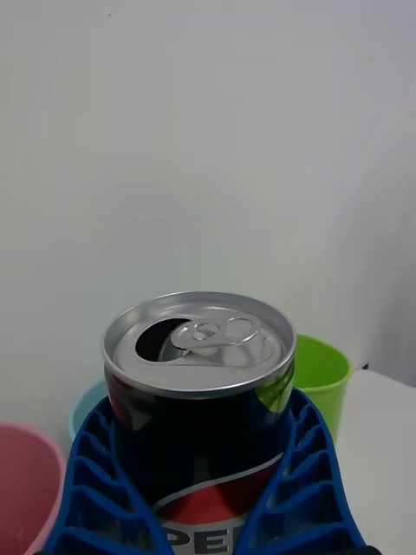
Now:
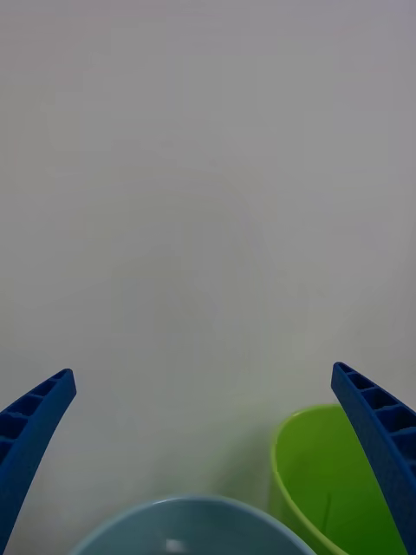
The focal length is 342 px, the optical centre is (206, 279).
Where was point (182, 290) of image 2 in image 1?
[157, 247]
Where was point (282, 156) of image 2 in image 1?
[218, 165]
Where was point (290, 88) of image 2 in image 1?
[221, 124]
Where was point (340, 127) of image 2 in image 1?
[257, 146]
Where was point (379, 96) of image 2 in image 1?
[284, 126]
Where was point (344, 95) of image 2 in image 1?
[259, 127]
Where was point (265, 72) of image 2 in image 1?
[205, 115]
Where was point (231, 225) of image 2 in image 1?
[187, 208]
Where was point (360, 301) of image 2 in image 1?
[286, 265]
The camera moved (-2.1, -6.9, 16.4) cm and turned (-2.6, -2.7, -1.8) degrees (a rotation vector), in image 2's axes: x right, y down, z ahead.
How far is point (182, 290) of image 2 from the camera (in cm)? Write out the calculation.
In image 1: (157, 247)
Lens distortion: small
Corrected for the turn = (157, 247) rotated by (2.6, 2.7, 1.8) degrees = (174, 230)
Disparity in y = 230 - 290 = -60 px
Pixels from centre = 230 - 279 = -49 px
Depth = (focal length * move down - pixels from centre * move ahead) / disparity = (342 * (-6.9) - (-49) * 16.4) / (-60) = (-2359.8 - (-803.6)) / (-60) = -1556.2 / (-60) = 25.9 cm
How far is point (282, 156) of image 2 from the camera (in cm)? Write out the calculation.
In image 1: (218, 165)
Lens distortion: small
Corrected for the turn = (218, 165) rotated by (2.6, 2.7, 1.8) degrees = (238, 148)
Disparity in x = 238 - 282 = -44 px
Pixels from centre = 238 - 206 = 32 px
Depth = (focal length * move right - pixels from centre * move ahead) / disparity = (342 * (-2.1) - 32 * 16.4) / (-44) = (-718.2 - 524.8) / (-44) = -1243 / (-44) = 28.2 cm
